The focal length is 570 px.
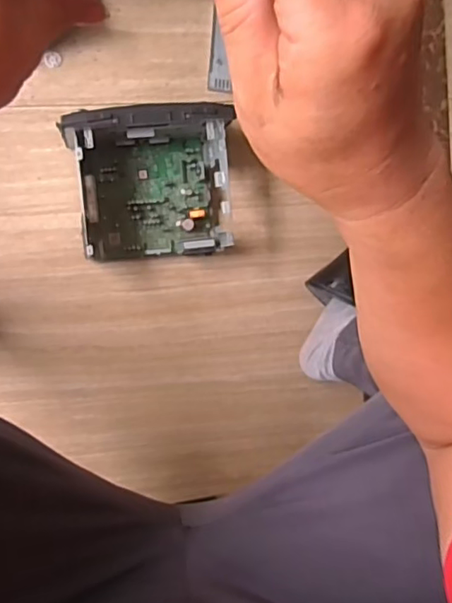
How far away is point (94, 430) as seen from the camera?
0.768 metres

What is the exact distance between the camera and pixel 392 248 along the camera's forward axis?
263 mm

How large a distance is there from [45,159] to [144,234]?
16.9cm

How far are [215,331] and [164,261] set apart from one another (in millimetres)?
124

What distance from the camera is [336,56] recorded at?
0.623 feet

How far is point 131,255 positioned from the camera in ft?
2.495

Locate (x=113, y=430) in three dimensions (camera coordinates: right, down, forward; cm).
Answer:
(-16.0, 18.1, 77.6)

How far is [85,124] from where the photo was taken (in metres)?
0.644

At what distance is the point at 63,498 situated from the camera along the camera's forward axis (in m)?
0.409

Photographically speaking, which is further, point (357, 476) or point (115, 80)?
point (115, 80)

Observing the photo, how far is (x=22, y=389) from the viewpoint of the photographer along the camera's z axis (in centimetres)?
74.2

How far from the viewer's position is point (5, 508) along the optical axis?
37.1cm

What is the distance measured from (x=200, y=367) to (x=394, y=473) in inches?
15.71

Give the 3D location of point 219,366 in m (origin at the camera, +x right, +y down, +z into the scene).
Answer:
(-0.012, 0.093, 0.809)

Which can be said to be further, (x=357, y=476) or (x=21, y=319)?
(x=21, y=319)

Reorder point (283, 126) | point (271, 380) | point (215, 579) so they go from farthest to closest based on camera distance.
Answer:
point (271, 380), point (215, 579), point (283, 126)

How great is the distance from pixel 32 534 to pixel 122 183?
0.489 m

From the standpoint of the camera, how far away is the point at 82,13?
0.279 metres

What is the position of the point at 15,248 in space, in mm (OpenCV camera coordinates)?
(-285, -72, 735)

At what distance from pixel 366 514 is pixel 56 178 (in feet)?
1.845

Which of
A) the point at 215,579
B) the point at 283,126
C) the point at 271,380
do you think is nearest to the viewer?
the point at 283,126

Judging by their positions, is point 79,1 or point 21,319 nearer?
point 79,1

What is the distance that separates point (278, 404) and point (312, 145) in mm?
659
